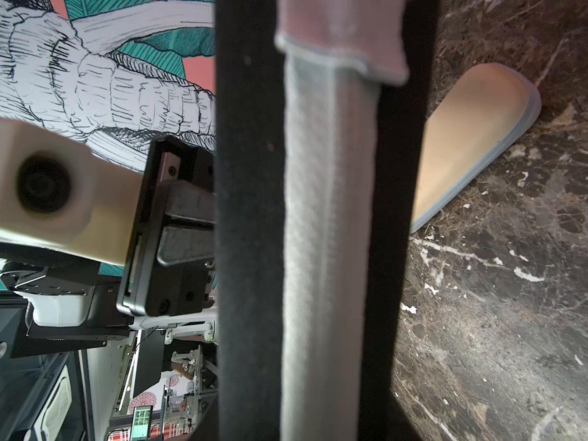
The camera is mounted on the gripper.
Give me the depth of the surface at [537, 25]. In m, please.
Looks like 0.219m.
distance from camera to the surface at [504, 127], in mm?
The surface at [504, 127] sits about 203mm away.
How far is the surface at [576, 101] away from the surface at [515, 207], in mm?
The distance is about 83mm.
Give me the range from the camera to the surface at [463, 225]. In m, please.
The surface at [463, 225] sits about 0.257m away.
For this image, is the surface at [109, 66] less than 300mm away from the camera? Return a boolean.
False
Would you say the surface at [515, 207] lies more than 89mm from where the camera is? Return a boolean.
True
